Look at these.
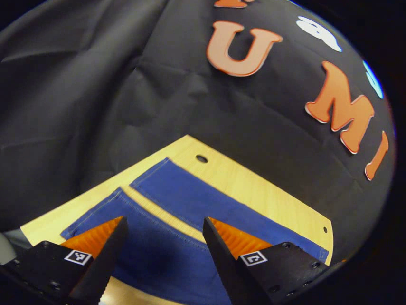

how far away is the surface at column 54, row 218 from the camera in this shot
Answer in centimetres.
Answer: 16.3
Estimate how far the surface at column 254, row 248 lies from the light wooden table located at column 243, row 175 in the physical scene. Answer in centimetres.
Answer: 63.1
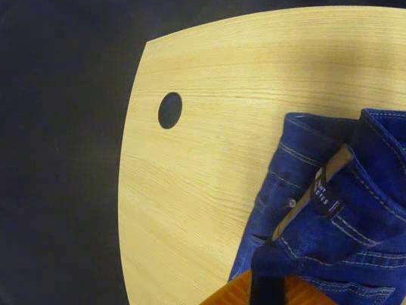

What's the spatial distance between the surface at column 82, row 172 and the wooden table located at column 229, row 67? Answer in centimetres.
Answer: 25.8
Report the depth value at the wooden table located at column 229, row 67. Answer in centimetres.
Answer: 26.8
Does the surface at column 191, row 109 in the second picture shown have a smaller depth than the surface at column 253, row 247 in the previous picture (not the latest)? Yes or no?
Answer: no
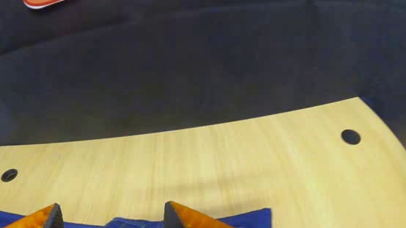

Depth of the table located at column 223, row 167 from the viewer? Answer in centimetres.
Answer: 43.6
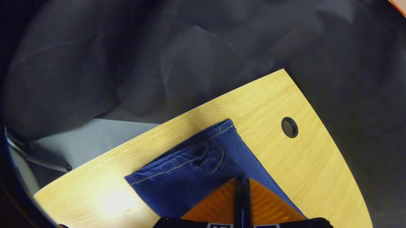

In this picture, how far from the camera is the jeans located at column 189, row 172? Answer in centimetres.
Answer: 22.5
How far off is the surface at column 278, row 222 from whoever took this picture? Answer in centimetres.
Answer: 6.3
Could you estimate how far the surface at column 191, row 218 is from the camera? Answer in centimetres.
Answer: 7.8
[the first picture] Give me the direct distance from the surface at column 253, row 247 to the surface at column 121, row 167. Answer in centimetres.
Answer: 98.0
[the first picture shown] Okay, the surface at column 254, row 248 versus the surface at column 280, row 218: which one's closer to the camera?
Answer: surface at column 254, row 248
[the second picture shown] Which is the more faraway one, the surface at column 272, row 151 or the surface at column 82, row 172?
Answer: surface at column 82, row 172
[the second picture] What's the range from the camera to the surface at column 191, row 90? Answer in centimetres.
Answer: 30.9
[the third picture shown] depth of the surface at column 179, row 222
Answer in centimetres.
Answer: 12.5
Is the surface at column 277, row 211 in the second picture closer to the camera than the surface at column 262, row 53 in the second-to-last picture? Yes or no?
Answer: yes
